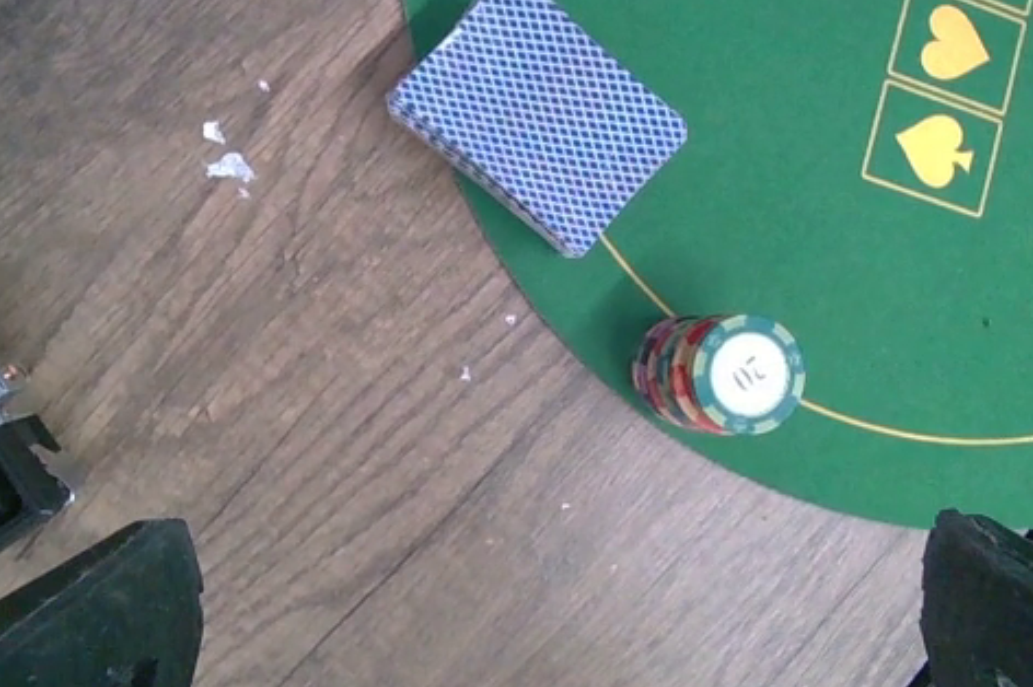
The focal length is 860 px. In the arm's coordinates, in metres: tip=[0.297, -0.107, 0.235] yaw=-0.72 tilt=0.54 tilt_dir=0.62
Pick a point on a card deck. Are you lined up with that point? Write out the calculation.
Card deck: at (537, 117)
Where the gripper would land: (479, 403)
Gap right in the picture ~ 0.019 m
Gap up in the picture ~ 0.102 m
Picture right, in the arm's axes = (cos(yaw), sin(yaw)) = (cos(-0.72), sin(-0.72)) = (0.752, -0.659)
Picture up, in the arm's axes = (-sin(yaw), cos(yaw)) = (0.659, 0.752)
Move = gap right * picture right + gap up * picture up = 0.019 * (0.752, -0.659) + 0.102 * (0.659, 0.752) = (0.082, 0.064) m
Target = tip + move = (0.297, -0.107) + (0.082, 0.064) = (0.379, -0.043) m
Length of the move = sqrt(0.082**2 + 0.064**2) = 0.104 m
Lined up (within 0.02 m)? 0.104 >= 0.02, so no
